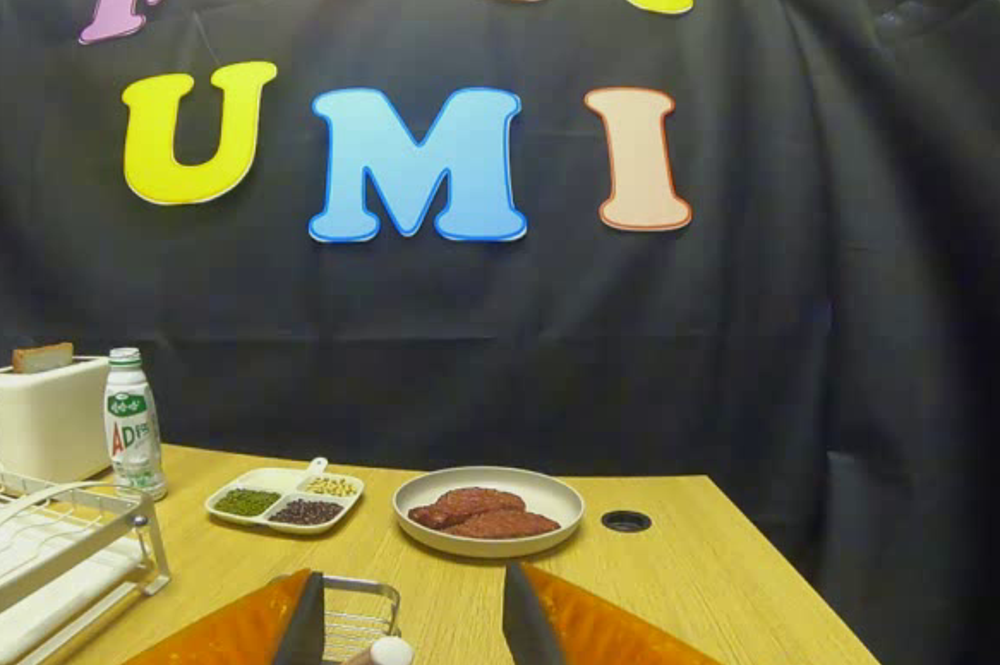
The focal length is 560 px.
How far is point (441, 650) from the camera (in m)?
0.333
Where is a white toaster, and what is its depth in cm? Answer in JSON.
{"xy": [31, 410], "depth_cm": 51.6}
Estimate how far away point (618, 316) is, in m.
0.854
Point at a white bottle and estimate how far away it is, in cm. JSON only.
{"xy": [131, 407], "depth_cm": 55.9}
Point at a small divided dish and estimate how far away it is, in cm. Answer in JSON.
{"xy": [268, 479], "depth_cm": 65.1}
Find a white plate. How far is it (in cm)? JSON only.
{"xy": [534, 487], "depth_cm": 61.6}
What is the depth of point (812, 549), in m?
0.719
